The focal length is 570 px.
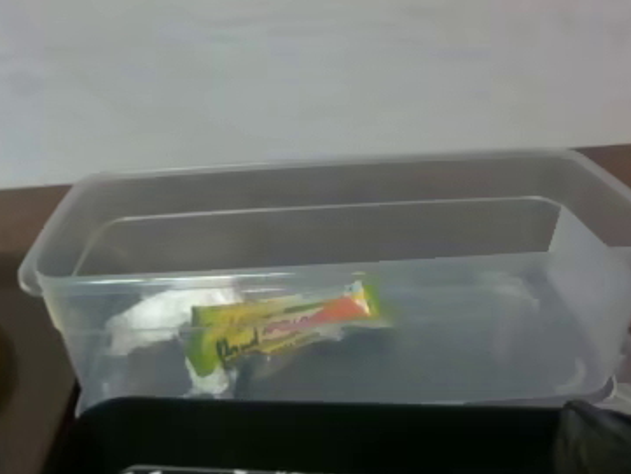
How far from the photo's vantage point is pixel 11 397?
0.318 metres

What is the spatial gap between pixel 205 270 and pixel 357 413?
0.551ft

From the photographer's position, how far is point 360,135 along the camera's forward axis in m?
0.605

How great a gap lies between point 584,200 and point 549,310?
0.073 m

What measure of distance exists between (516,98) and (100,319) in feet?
1.613

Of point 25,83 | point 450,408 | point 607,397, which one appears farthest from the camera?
point 25,83

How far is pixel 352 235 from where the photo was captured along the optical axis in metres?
0.386

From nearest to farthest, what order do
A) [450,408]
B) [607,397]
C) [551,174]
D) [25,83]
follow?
[450,408] → [607,397] → [551,174] → [25,83]

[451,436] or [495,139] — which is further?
[495,139]

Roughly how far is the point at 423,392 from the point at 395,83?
0.363 metres

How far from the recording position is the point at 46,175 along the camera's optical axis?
58.9 centimetres

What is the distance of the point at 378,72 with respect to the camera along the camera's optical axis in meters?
0.574

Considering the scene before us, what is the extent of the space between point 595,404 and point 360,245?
0.536 feet

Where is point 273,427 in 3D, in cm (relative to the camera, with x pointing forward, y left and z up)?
(26.8, 2.0, -9.1)

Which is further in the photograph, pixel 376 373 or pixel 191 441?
pixel 376 373

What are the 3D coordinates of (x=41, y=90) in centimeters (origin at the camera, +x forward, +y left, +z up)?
(54.3, 27.4, 14.7)

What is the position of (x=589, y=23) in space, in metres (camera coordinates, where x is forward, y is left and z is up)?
(0.573, -0.262, 0.205)

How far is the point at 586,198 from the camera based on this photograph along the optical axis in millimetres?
344

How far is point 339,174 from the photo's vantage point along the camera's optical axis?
367 mm

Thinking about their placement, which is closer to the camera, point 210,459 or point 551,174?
point 210,459

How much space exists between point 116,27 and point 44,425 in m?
0.379

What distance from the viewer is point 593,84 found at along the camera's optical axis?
0.606 m

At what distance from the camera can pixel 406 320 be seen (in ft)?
1.185
